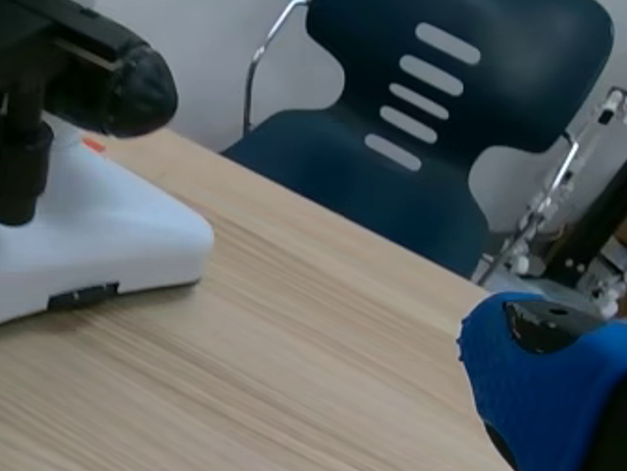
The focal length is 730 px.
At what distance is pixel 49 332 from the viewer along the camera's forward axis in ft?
1.25

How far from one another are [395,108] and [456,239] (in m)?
0.25

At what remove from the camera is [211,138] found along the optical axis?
1380mm

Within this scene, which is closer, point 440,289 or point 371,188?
point 440,289

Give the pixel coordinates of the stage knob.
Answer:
(13, 164)

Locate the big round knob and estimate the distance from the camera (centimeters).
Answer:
(118, 84), 33.6 centimeters

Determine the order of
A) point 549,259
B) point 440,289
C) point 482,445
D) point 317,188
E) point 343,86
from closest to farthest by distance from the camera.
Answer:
point 482,445, point 440,289, point 317,188, point 343,86, point 549,259

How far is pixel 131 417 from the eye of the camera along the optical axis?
35.7 cm

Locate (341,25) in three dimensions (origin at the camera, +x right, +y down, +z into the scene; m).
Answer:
(0.042, -0.333, 1.199)

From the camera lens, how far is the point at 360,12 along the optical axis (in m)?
1.18

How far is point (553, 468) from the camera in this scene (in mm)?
99

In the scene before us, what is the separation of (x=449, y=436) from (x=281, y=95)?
3.162 feet

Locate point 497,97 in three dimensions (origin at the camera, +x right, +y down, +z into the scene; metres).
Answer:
(0.280, -0.210, 1.176)

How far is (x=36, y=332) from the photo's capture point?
0.38 meters

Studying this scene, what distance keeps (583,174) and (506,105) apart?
67.6 cm

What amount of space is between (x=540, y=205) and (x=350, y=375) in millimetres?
1435

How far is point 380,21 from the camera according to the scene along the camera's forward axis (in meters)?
1.18

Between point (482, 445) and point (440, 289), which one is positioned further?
point (440, 289)

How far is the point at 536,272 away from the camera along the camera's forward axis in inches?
74.41
